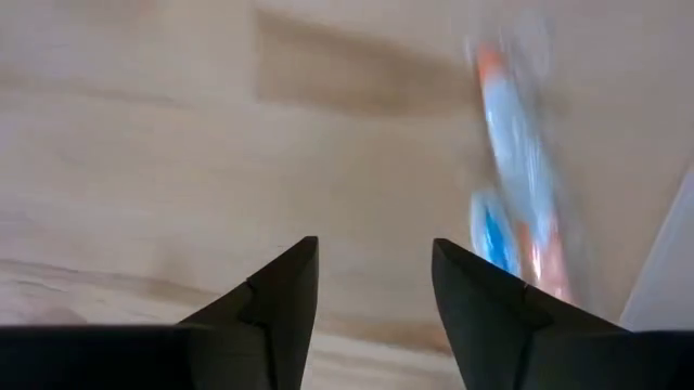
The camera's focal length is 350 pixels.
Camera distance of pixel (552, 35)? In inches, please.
~4.5 inches.

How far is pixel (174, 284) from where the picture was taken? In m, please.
~0.157 meters.

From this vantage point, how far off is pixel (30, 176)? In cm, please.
~15.4 centimeters.

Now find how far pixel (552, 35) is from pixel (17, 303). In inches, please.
~10.2 inches.

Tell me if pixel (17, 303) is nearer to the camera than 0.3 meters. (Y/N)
Y.

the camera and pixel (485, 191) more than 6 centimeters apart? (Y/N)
Y.

